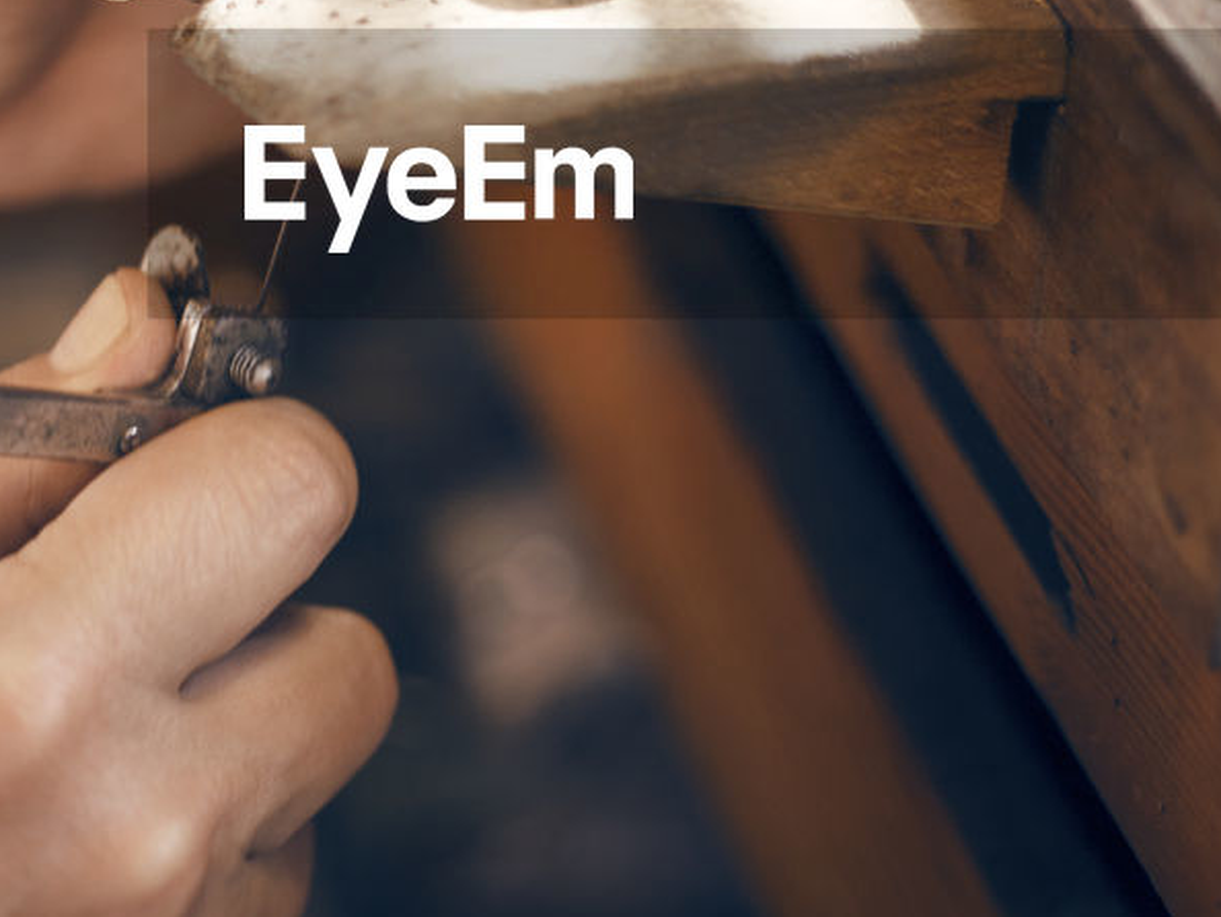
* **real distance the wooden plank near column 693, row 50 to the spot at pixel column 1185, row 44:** 6.0cm
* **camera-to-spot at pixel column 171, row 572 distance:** 39.7cm
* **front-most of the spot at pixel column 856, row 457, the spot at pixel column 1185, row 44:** The spot at pixel column 1185, row 44
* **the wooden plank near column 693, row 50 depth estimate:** 37.6cm
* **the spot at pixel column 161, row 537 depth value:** 39.6cm
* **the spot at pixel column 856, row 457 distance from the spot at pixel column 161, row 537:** 14.5cm
